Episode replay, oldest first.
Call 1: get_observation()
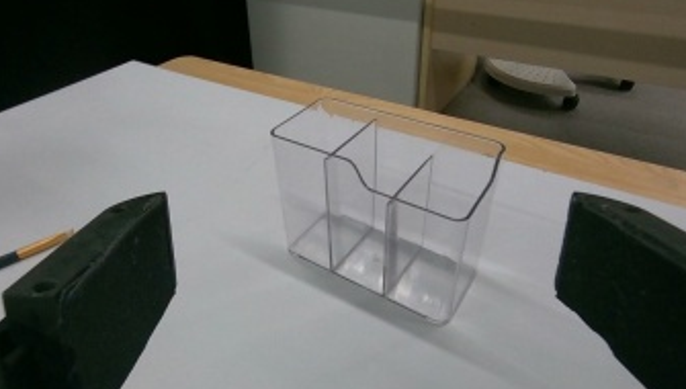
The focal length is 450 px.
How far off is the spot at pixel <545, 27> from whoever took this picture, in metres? 1.303 m
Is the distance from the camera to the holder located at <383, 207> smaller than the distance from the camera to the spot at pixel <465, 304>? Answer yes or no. yes
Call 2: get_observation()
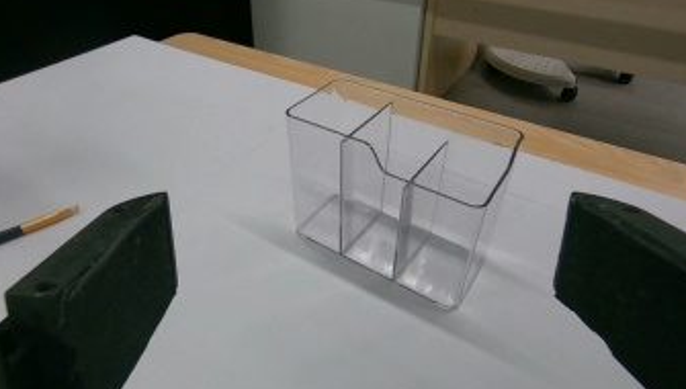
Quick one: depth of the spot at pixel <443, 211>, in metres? 0.236 m
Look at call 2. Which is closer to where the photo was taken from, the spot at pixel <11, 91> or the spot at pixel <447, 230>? the spot at pixel <447, 230>
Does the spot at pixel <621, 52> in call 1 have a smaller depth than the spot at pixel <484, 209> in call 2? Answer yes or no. no
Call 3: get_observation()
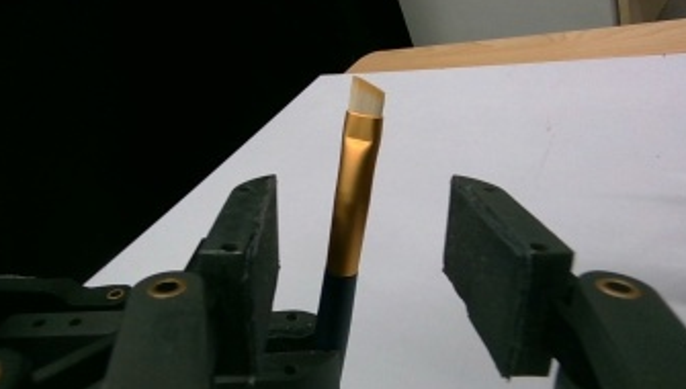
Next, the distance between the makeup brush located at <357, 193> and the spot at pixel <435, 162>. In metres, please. 0.285 m
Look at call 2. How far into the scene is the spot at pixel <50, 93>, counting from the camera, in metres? 0.504 m
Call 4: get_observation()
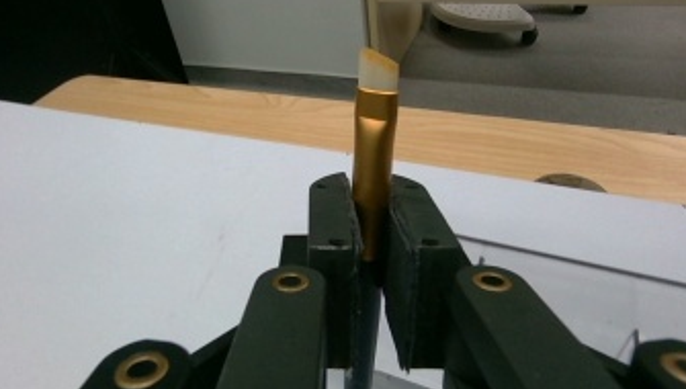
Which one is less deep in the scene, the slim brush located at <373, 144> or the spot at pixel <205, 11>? the slim brush located at <373, 144>
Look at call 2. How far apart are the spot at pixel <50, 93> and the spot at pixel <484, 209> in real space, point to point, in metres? 0.517 m
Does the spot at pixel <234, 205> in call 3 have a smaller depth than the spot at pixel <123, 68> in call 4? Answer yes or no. yes
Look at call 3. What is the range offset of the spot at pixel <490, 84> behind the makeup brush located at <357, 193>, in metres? 0.328 m
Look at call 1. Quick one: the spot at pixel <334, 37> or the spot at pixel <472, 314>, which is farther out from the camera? the spot at pixel <334, 37>
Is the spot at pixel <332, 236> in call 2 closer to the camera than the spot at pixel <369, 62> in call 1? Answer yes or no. yes
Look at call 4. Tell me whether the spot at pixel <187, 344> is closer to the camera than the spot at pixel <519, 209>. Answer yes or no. yes
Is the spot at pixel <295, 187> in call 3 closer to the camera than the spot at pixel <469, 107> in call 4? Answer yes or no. yes
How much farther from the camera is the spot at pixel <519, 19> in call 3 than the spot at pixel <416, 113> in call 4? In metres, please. 1.076 m
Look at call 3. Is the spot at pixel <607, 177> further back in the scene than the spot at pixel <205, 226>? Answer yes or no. no
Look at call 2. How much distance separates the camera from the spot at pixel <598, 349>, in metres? 0.258 m
